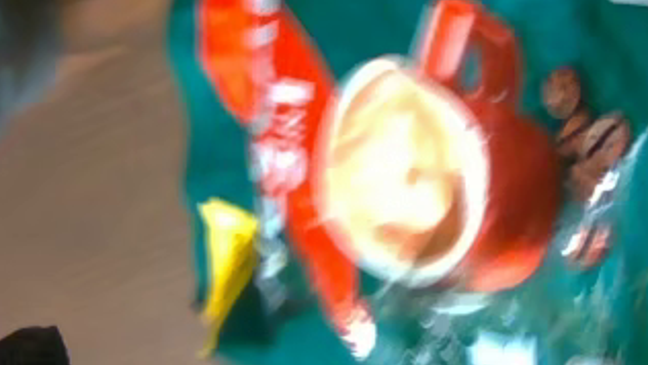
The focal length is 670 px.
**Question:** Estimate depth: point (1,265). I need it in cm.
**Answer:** roughly 34 cm

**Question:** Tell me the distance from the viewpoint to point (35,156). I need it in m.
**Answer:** roughly 0.32 m

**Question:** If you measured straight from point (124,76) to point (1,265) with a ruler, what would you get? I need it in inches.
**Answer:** roughly 5 in

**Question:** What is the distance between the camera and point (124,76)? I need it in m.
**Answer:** roughly 0.29 m

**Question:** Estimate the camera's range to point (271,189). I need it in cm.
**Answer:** roughly 21 cm

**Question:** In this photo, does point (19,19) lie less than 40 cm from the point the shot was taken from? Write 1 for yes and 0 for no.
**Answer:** 1

